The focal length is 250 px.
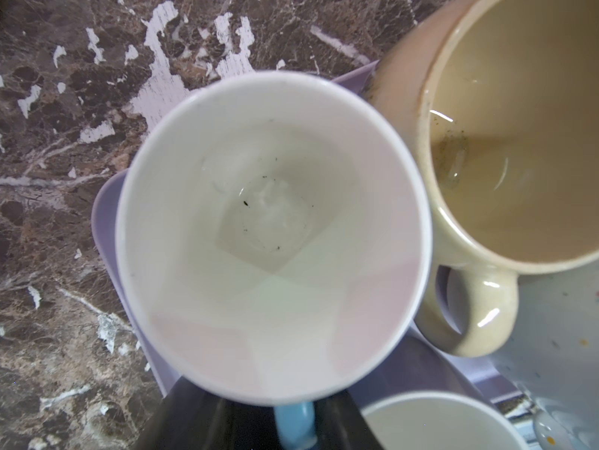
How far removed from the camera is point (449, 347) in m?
0.119

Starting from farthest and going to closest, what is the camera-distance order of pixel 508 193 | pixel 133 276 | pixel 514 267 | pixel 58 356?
1. pixel 58 356
2. pixel 508 193
3. pixel 514 267
4. pixel 133 276

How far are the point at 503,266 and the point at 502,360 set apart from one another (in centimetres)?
7.1

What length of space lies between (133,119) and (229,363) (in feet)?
0.524

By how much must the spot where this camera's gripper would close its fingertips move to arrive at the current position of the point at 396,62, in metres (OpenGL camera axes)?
(0.046, 0.106, -0.003)

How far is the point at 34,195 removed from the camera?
0.155m

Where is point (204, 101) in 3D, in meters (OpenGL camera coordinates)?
(-0.024, 0.028, -0.060)

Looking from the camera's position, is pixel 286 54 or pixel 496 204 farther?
pixel 286 54

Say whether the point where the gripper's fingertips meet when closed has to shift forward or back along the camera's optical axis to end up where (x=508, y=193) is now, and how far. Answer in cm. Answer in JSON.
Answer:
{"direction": "forward", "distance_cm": 3.3}

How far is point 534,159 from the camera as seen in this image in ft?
0.406

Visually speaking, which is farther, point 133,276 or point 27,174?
point 27,174

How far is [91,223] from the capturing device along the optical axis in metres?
0.145

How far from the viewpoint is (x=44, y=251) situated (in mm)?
160

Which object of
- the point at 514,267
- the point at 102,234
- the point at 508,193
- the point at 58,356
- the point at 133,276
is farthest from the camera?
the point at 58,356

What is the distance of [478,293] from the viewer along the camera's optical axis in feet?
0.337

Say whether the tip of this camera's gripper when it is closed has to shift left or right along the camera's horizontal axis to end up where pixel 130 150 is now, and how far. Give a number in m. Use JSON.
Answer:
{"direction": "left", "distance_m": 0.103}

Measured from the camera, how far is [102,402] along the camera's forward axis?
0.582 feet

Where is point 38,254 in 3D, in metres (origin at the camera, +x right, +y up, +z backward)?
(-0.186, -0.020, -0.160)

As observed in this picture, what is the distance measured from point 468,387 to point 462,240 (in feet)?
0.205

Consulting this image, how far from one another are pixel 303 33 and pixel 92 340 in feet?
0.809

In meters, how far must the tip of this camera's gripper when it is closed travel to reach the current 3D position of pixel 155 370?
0.125

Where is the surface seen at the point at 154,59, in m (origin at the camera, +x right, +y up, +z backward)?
(-0.093, 0.099, -0.152)

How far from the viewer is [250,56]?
0.156 meters

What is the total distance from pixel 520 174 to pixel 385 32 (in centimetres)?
10.7

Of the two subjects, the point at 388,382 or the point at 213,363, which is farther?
the point at 388,382

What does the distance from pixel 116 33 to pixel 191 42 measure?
0.158 ft

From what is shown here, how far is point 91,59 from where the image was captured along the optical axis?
5.83 inches
